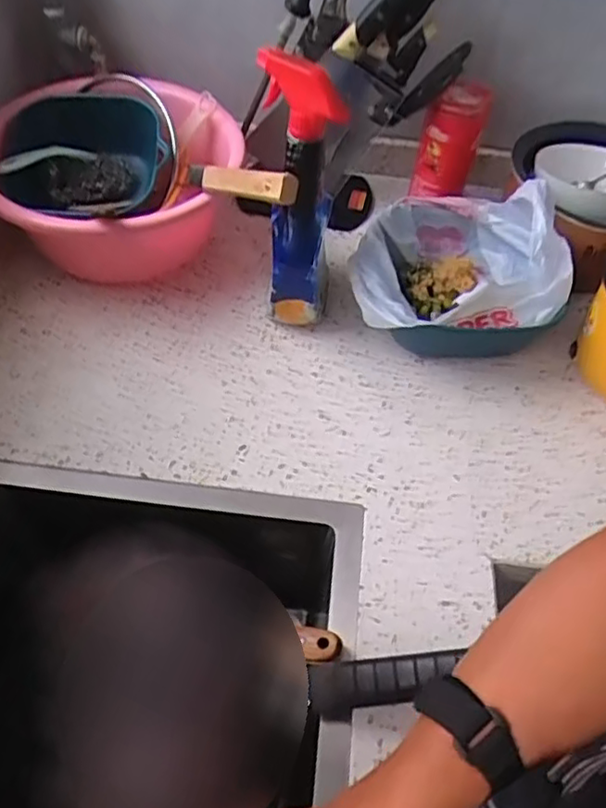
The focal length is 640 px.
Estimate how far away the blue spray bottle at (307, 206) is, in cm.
64.8
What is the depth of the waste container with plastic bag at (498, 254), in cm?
70.8
